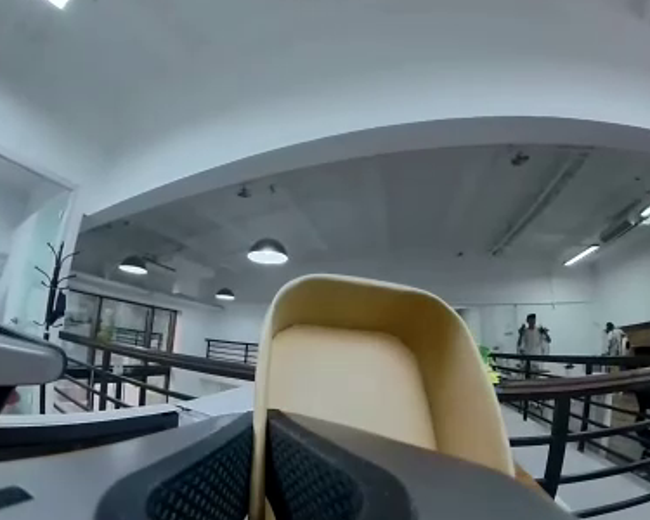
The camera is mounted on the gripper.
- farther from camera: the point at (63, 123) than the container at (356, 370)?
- Yes.
